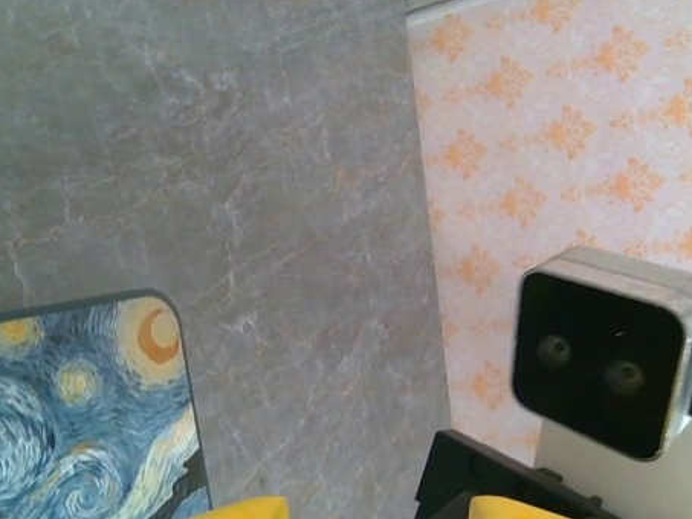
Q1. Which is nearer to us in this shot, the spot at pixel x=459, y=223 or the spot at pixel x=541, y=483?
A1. the spot at pixel x=541, y=483

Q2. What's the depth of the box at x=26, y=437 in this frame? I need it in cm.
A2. 17.3 centimeters

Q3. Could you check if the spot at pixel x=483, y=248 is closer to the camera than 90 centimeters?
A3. yes

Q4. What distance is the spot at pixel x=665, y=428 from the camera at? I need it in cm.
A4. 13.1 centimeters

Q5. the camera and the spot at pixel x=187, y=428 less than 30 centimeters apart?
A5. yes

